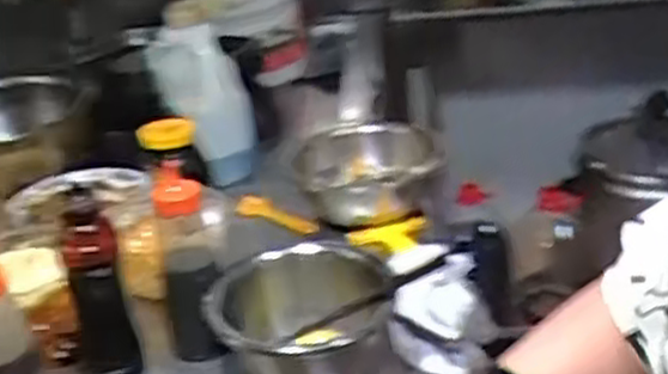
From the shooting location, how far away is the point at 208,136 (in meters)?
1.241

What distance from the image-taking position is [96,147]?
1.304 m

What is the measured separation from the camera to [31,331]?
96.2 centimetres

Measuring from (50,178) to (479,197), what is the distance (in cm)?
110.2

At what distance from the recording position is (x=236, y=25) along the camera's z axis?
159.6 cm

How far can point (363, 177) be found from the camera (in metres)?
1.245

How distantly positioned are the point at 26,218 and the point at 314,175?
0.380 meters

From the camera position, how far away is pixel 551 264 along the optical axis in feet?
7.170

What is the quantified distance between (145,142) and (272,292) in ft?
1.000

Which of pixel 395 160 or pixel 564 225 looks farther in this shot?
pixel 564 225

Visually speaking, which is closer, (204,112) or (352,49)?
(204,112)

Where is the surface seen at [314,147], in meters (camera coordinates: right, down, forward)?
(-0.027, -0.055, 1.286)

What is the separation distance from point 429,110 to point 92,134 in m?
0.843

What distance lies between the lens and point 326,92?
6.039ft

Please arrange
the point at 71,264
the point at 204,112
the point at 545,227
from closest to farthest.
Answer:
the point at 71,264 < the point at 204,112 < the point at 545,227

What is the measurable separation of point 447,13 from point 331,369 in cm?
97.9

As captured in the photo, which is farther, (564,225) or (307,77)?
(564,225)

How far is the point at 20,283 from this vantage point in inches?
42.99

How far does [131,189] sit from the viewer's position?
1.219 metres

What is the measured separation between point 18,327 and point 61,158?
1.126ft

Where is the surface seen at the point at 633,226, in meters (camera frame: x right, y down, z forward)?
(0.162, 0.021, 0.508)

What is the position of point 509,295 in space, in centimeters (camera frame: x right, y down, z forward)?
(40.3, 25.0, 215.8)

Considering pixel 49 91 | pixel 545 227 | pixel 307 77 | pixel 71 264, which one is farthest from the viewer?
pixel 545 227
